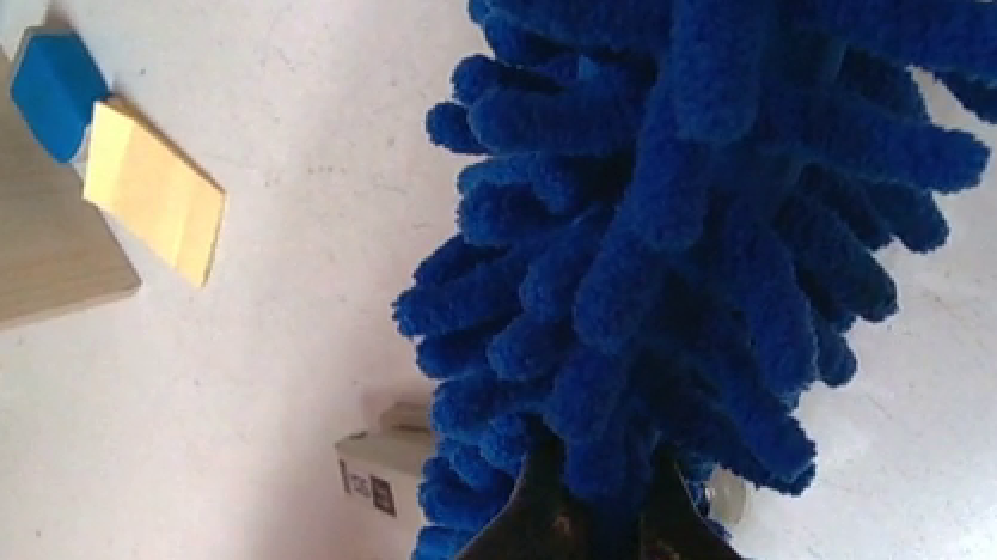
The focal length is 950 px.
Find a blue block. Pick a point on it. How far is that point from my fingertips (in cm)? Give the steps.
Where the fingertips would meet: at (613, 456), depth ≈ 14.9 cm
Blue block: at (56, 84), depth ≈ 41.0 cm
Ahead = object depth − fingertip depth = 41.0 − 14.9 = 26.1 cm
Right of the fingertips ≈ -24.7 cm
Down from the fingertips ≈ -13.1 cm
Straight-line distance = √(ahead² + right² + down²) = √(26.1² + (-24.7)² + (-13.1)²) = 38.2 cm
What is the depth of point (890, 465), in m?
0.26
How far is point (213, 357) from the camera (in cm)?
43.6
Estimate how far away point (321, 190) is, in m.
0.36
